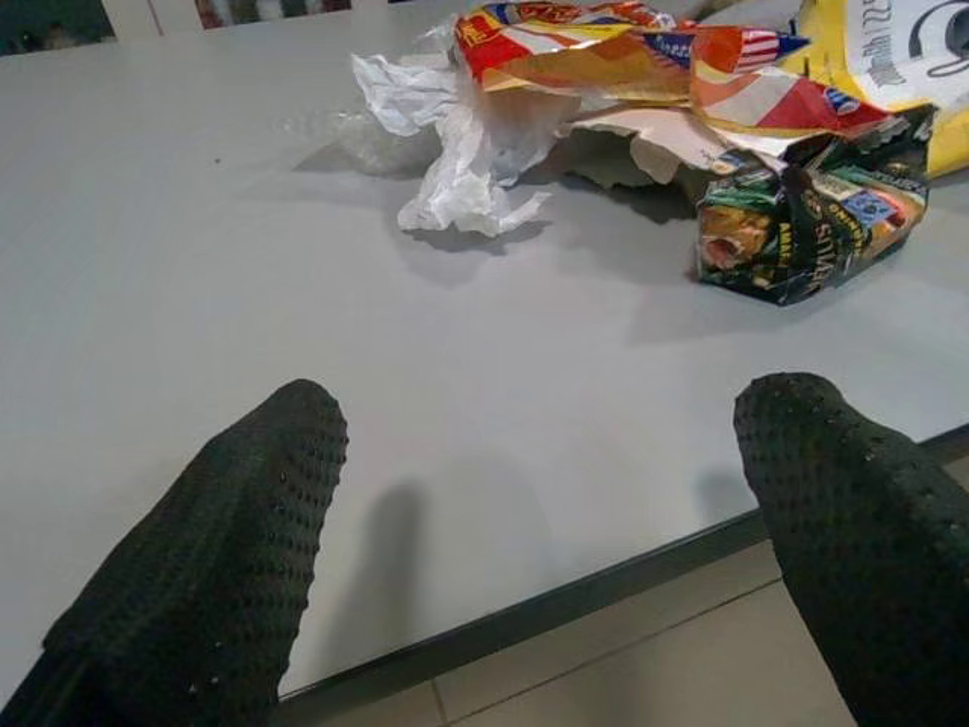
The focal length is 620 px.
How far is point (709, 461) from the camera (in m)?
0.151
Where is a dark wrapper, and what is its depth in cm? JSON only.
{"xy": [785, 234], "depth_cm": 17.9}
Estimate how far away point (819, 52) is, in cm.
27.6
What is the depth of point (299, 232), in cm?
25.1
